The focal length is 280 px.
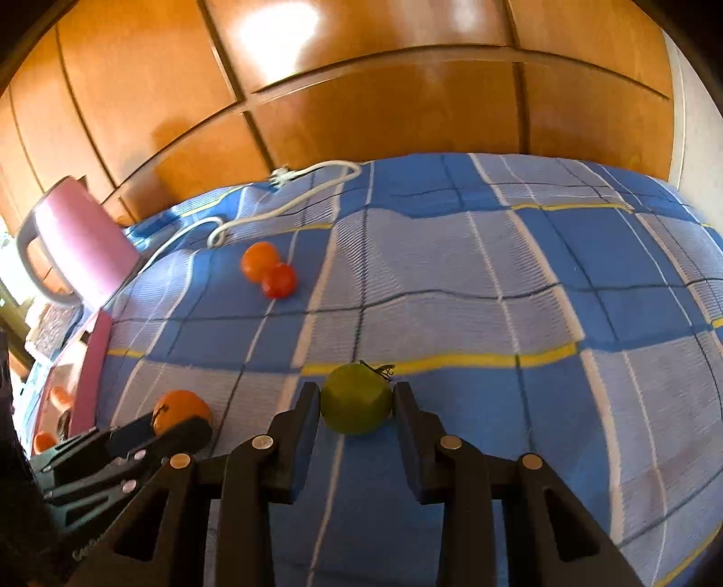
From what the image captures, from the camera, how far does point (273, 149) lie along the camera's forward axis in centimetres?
35.5

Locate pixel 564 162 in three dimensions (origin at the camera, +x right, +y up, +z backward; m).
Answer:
(0.282, 0.206, -0.252)

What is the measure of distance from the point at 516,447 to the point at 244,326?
0.196 meters

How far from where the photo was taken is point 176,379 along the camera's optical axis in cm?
18.4

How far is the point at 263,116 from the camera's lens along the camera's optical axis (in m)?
0.314

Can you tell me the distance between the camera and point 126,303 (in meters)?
0.294

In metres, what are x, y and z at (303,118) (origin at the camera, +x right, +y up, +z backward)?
(-0.072, 0.278, -0.315)

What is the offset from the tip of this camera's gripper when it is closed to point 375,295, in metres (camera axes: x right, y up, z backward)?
(0.012, 0.049, -0.052)

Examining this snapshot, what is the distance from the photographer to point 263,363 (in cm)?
17.5

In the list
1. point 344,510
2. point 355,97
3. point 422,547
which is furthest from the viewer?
point 355,97

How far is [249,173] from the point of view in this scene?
0.386 metres

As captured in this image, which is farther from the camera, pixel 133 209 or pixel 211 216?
pixel 133 209

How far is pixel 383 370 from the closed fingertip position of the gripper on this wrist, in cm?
2.2

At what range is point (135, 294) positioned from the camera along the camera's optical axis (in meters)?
0.297

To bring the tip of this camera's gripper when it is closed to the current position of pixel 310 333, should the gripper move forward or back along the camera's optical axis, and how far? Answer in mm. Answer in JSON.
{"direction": "forward", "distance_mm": 52}

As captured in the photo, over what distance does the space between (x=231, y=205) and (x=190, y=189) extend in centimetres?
12.5

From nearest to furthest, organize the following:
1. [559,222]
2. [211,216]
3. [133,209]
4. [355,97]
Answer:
1. [559,222]
2. [355,97]
3. [211,216]
4. [133,209]

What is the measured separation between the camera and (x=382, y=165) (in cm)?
31.7

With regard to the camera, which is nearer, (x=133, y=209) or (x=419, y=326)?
(x=419, y=326)

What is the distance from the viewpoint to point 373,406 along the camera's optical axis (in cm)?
11.2

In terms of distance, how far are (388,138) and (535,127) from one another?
222 millimetres

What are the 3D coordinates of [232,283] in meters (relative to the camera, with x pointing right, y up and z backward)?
(-0.117, 0.030, -0.245)

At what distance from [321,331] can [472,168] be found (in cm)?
26.2

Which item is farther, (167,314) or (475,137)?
(475,137)

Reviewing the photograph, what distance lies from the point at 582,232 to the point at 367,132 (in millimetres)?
299

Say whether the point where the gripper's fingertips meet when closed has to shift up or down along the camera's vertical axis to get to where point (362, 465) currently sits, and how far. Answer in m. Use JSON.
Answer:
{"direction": "down", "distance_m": 0.033}

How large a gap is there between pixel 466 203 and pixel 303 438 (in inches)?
9.50
